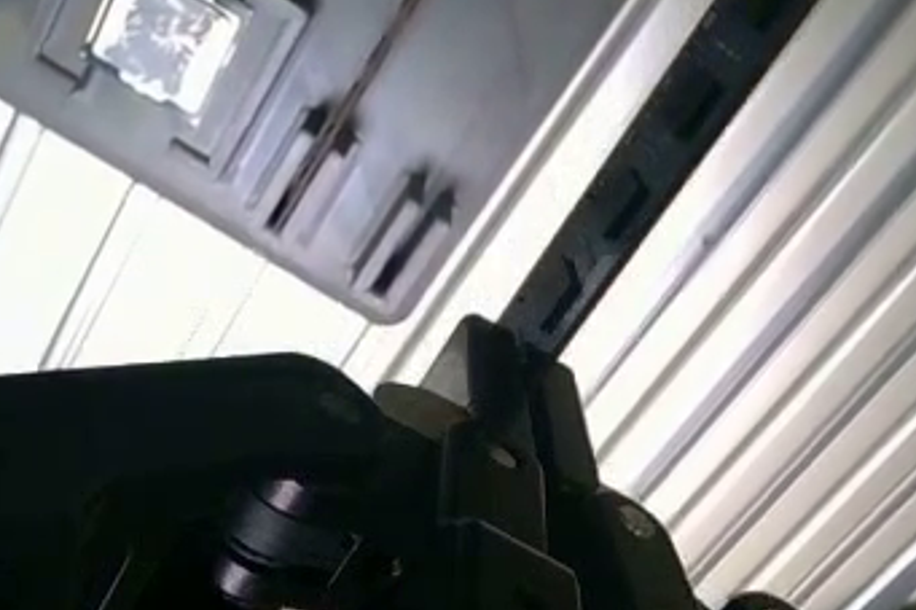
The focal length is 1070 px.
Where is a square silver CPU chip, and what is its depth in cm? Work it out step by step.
Position in the image: (165, 36)
Endpoints: (104, 4), (224, 64)
Span in pixels = √((224 - 104)² + (64 - 4)²) = 134 px
Actual span ≈ 3.6 cm
Depth = focal length · actual span / span in pixels = 1070 · 3.6 / 134 = 28.7 cm
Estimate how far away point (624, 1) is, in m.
0.300
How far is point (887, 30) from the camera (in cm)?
30.9
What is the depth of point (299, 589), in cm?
10.6
